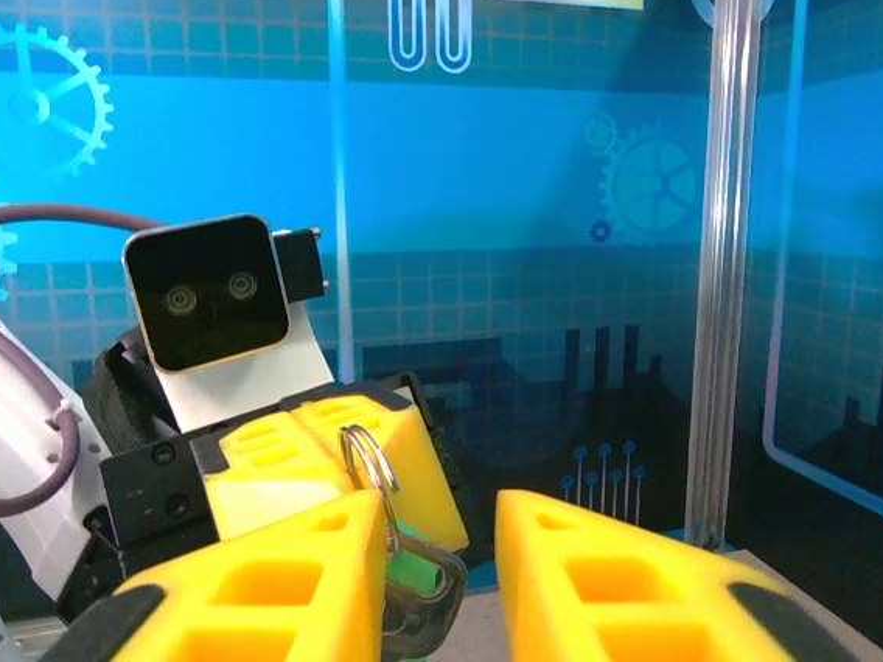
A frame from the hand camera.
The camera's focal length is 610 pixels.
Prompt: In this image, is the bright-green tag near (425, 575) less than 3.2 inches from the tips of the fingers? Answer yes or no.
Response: Yes.

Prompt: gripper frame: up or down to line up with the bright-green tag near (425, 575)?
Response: Down.

